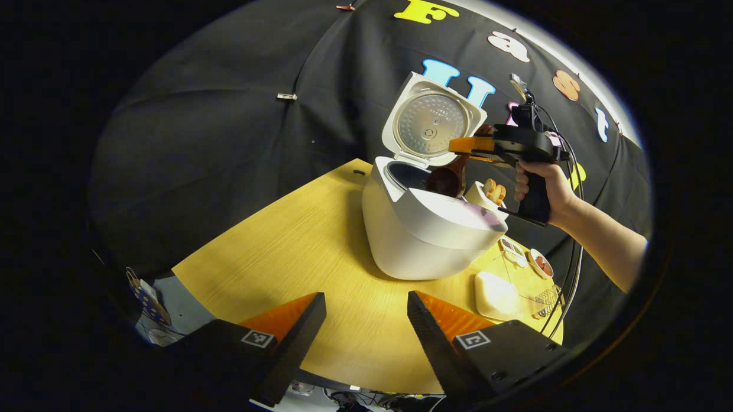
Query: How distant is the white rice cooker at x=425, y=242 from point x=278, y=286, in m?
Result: I'd say 0.238 m.
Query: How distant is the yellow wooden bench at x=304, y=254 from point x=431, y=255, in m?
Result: I'd say 0.223 m.
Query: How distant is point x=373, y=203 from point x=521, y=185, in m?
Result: I'd say 0.293 m.
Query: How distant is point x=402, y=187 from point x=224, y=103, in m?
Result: I'd say 0.699 m.
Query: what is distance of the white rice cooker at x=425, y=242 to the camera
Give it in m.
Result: It's roughly 0.256 m from the lens.
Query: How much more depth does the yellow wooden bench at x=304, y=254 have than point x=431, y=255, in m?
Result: I'd say 0.048 m.
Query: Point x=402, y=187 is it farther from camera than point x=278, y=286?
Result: Yes.
